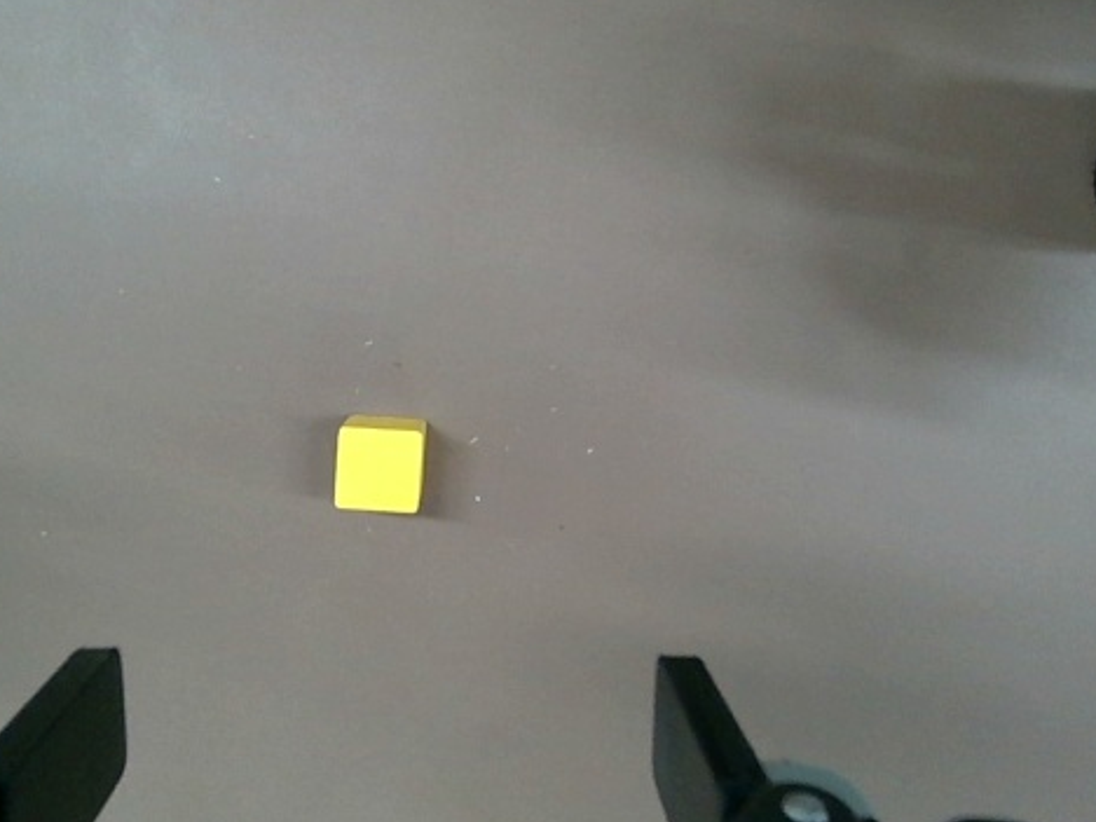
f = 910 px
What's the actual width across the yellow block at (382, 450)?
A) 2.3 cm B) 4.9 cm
B

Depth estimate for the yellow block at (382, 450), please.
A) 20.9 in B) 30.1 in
A

